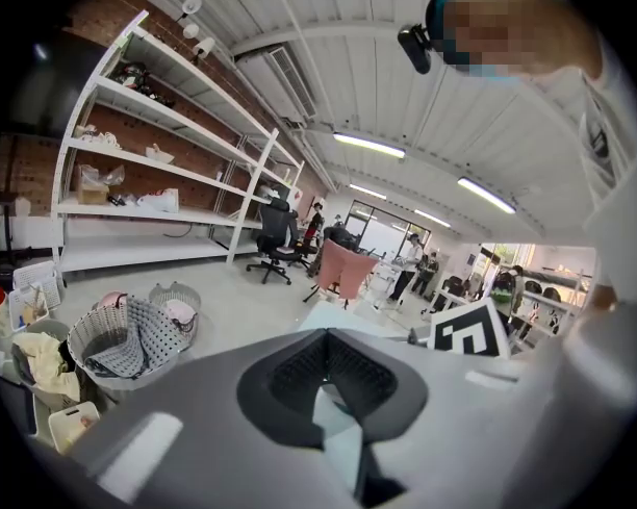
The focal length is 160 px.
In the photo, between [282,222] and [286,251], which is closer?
[286,251]

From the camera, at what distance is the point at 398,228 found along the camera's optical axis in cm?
437.7

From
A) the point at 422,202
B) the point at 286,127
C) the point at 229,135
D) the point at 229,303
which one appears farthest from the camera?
the point at 422,202

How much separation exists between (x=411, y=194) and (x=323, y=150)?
2.596m

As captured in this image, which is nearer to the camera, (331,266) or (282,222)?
(331,266)

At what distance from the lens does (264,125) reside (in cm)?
210.8

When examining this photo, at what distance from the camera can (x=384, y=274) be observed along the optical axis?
3801mm

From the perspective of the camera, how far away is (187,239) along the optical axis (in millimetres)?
1703

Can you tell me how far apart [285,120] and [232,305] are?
306.5cm

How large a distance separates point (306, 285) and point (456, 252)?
5.149 metres

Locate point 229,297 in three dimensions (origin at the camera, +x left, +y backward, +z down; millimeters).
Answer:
(872, -1403, 420)

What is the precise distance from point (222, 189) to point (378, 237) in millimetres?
4092

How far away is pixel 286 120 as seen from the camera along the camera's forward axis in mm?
2307

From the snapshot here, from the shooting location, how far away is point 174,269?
4.299 ft

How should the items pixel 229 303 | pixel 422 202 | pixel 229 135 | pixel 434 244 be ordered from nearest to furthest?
1. pixel 229 303
2. pixel 229 135
3. pixel 422 202
4. pixel 434 244

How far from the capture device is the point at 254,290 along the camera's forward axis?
1698 mm

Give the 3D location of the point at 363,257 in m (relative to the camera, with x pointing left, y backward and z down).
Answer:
(-0.468, -1.591, 0.033)

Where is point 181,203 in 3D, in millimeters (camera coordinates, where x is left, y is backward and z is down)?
(1722, -1566, -637)

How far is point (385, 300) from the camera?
320.9 centimetres

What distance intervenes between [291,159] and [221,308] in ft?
7.707

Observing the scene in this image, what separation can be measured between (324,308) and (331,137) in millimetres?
3453

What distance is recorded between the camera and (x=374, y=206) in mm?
4545

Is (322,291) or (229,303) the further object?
(322,291)
